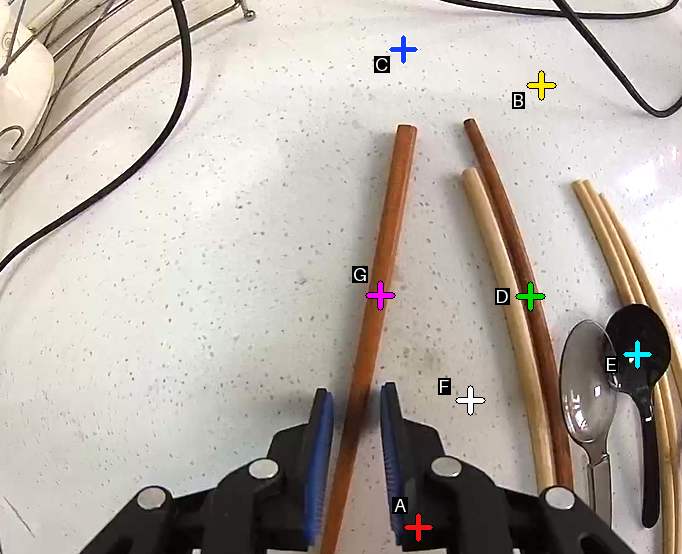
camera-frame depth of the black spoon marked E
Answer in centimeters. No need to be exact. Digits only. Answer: 11
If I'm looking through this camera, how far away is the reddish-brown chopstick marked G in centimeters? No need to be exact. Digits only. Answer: 13
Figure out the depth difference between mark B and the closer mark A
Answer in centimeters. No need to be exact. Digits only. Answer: 8
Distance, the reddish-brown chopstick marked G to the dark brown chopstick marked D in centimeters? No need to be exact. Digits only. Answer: 6
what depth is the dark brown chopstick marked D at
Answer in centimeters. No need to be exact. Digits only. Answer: 12
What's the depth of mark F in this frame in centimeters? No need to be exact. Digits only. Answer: 12
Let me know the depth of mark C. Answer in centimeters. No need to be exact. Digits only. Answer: 14
